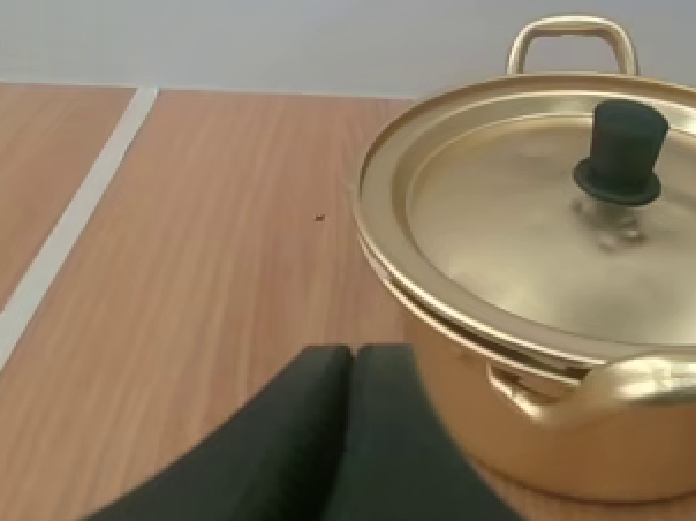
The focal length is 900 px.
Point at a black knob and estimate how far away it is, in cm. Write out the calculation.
Pixel: (616, 171)
Edges: (614, 204), (626, 101)
Size in pixels = √((626 - 614)² + (204 - 101)²) = 104 px
Actual size ≈ 3.2 cm
Depth = focal length × actual size / size in pixels = 900 × 3.2 / 104 = 27.7 cm
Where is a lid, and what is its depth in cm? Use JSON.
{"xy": [579, 217], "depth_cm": 27.4}
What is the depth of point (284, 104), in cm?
49.0
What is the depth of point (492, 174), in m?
0.298
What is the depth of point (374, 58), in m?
0.487
